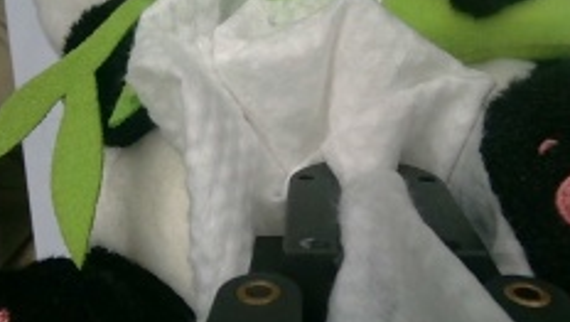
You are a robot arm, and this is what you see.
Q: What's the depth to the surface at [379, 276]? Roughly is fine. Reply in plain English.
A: Roughly 7cm from the viewpoint.
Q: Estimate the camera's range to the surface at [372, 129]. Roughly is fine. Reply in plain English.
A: It's roughly 11cm from the lens.
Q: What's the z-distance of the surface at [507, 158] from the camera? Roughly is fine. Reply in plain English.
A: Approximately 11cm.
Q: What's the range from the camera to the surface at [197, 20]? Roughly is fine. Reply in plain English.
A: 13cm from the camera.
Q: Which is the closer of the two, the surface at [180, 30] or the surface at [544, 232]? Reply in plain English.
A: The surface at [544, 232] is the nearer one.
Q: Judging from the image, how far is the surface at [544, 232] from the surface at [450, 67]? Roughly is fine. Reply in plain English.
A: ~4cm
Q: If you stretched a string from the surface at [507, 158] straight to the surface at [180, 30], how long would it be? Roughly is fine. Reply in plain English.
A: It's about 8cm.
